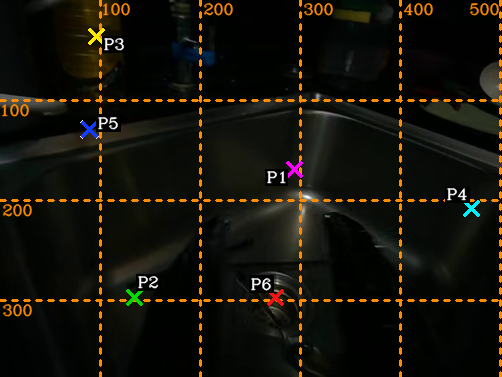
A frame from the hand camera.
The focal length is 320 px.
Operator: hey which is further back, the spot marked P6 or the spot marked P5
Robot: spot marked P6
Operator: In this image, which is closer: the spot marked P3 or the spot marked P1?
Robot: spot marked P3
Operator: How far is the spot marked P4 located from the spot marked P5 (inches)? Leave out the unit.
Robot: 19.7
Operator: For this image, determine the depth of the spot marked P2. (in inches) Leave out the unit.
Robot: 16.2
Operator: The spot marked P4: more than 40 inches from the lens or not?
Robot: Nope
